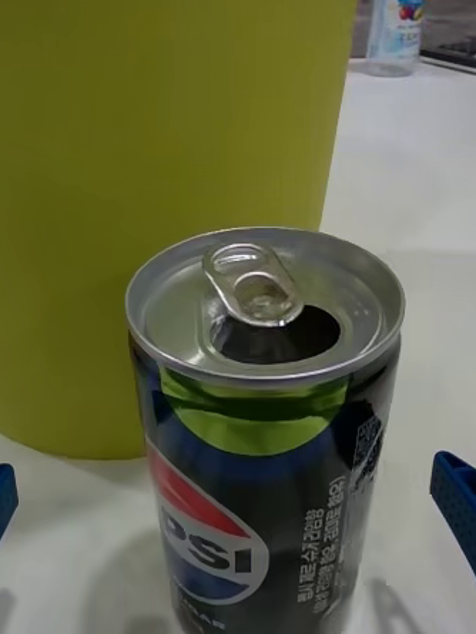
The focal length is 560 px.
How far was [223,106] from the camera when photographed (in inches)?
5.39

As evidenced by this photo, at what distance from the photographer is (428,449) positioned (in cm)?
20.6

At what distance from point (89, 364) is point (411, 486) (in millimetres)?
116

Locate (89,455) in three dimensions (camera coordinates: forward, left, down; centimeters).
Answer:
(20.4, 5.5, 5.1)

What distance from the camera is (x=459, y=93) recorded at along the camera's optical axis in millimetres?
611

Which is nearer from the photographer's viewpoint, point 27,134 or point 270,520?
point 270,520

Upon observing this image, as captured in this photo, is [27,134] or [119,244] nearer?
[27,134]

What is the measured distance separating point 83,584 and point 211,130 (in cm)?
13.6

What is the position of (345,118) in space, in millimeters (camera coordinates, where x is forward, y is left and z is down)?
(547, -104, -193)

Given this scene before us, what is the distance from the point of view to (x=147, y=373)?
0.318 feet

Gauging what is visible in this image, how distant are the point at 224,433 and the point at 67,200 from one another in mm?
78

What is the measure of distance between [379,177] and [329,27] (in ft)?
0.922

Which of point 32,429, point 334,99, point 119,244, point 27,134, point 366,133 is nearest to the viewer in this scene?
point 27,134

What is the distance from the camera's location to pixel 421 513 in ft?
0.603

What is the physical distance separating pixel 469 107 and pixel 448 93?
6.1 cm

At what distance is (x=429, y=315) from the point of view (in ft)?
0.900

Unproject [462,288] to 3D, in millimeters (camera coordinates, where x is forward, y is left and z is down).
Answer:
(292, -116, -15)

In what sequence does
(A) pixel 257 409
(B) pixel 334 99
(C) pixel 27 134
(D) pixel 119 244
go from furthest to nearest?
1. (B) pixel 334 99
2. (D) pixel 119 244
3. (C) pixel 27 134
4. (A) pixel 257 409

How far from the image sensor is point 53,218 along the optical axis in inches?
5.57

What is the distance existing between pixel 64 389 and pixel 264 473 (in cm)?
10.6

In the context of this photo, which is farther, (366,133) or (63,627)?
(366,133)

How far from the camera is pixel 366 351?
9.3 centimetres

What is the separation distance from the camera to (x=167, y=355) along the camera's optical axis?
0.299ft
